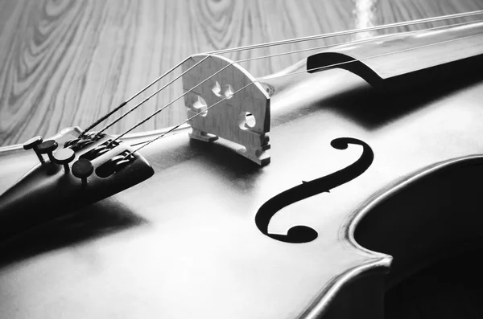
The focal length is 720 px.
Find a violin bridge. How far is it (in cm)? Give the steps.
Pixel: (229, 105)
Edge pixels: (190, 58), (269, 162)
Apparent size = √((269 - 190)² + (162 - 58)²) = 131 px
Physical size ≈ 4.2 cm
Depth = focal length × physical size / apparent size = 720 × 4.2 / 131 = 23.1 cm
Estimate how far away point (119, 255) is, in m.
0.192
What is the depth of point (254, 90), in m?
0.221
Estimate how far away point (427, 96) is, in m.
0.277
